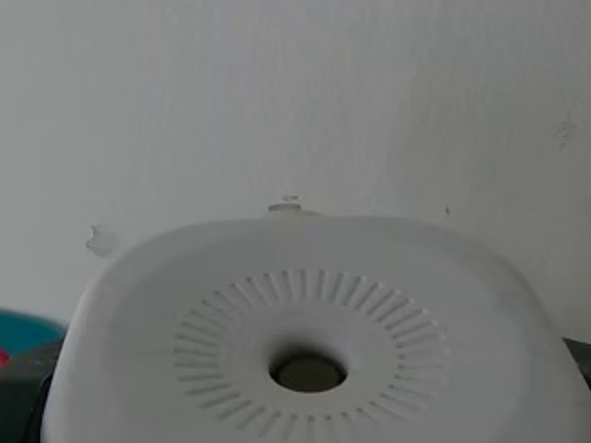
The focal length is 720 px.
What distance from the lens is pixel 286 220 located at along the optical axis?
8.8 cm

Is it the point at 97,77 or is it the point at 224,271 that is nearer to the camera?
the point at 224,271

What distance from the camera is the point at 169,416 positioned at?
0.063 m

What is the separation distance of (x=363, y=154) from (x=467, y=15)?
3.1 cm

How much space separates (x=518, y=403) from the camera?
2.65 inches

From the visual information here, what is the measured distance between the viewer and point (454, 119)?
0.133 meters

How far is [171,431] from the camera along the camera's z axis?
6.2cm

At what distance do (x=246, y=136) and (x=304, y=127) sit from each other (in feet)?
0.040

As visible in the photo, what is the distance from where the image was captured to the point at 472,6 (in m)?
0.124

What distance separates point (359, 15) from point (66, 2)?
0.185 ft

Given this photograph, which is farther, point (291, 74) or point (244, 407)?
point (291, 74)

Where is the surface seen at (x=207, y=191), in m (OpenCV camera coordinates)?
(-0.019, -0.006, 0.150)

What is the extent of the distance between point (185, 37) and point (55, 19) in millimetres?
27

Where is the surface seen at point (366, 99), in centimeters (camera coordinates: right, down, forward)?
(1.3, -2.2, 13.5)

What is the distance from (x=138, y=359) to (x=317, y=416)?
1.8cm

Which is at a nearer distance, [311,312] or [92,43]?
[311,312]

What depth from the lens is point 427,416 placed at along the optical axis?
0.216ft

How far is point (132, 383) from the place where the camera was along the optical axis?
66 millimetres

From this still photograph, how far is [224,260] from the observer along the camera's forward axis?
0.081 meters

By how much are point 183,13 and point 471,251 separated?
7.7 cm

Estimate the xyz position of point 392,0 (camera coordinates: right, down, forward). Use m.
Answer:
(0.016, -0.037, 0.127)
